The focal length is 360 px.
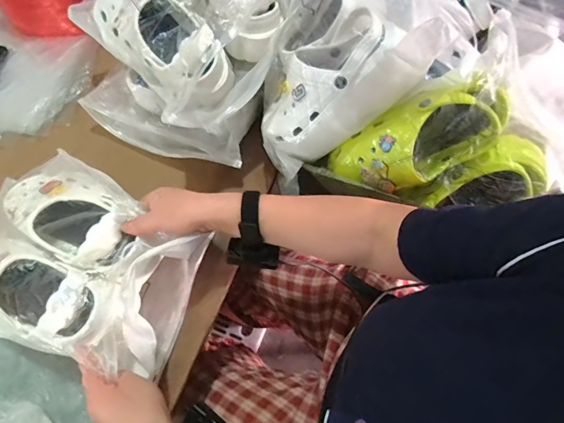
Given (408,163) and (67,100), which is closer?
(408,163)

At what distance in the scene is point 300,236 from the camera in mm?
430

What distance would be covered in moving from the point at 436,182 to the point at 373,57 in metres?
0.179

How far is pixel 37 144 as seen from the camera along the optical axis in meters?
0.655

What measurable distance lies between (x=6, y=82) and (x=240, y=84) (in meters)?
0.467

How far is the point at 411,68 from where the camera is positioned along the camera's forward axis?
41.2cm

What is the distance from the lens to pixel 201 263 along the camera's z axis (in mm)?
567

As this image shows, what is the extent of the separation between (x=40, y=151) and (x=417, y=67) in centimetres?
63.5

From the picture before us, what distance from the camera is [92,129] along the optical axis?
2.180 feet

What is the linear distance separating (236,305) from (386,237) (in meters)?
0.643

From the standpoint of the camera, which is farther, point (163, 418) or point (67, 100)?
point (67, 100)

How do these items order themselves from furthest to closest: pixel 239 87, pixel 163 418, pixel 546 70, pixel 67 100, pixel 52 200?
pixel 67 100 → pixel 239 87 → pixel 52 200 → pixel 546 70 → pixel 163 418

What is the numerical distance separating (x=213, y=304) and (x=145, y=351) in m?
0.135

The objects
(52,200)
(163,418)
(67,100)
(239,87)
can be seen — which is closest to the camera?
(163,418)

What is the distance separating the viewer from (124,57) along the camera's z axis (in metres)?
0.557

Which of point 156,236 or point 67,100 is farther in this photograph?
point 67,100

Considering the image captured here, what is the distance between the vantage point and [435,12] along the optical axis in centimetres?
42.1

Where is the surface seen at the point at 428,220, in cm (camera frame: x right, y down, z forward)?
(14.7, 0.9, 34.9)

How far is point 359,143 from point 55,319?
433 millimetres

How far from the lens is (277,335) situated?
1110mm

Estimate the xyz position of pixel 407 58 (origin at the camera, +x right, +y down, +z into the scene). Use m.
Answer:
(0.144, -0.175, 0.401)

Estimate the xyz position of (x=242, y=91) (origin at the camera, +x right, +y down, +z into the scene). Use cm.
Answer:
(-5.8, -17.7, 52.7)

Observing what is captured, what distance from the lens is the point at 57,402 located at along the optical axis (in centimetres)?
49.7
